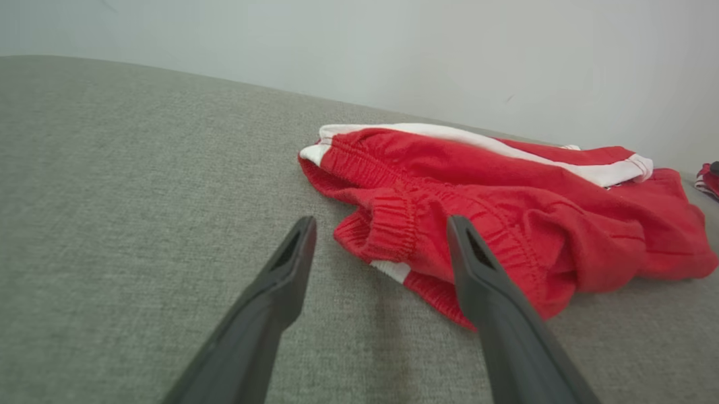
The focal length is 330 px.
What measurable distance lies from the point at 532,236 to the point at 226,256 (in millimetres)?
125

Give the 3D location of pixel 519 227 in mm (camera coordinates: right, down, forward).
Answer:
(65, 10, 129)

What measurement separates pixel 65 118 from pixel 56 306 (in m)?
0.14

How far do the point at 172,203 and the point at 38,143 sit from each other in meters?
0.09

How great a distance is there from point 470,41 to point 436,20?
0.06 m

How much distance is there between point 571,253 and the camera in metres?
0.13

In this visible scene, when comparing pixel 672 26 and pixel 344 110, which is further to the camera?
pixel 672 26

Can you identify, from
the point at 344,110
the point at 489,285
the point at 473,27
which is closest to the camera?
the point at 489,285

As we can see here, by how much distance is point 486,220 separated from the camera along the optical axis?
0.420 feet

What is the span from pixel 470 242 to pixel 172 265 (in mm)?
111

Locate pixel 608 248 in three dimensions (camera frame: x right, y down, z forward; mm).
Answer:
(107, 20, 133)

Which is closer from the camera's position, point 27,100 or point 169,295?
point 169,295

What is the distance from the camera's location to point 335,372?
0.11 m

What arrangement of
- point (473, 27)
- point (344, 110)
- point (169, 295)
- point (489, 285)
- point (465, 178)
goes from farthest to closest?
point (473, 27)
point (344, 110)
point (465, 178)
point (169, 295)
point (489, 285)

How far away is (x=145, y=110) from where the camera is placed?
0.22m

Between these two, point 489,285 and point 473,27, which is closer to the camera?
point 489,285

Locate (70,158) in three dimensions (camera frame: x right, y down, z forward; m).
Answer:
(-0.146, -0.022, 0.165)

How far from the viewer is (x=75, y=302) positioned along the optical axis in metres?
0.11

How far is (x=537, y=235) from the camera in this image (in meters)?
0.13

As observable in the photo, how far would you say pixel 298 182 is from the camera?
183mm

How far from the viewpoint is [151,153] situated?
0.588ft

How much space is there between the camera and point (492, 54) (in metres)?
0.44

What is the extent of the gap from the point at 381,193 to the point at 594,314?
122 millimetres
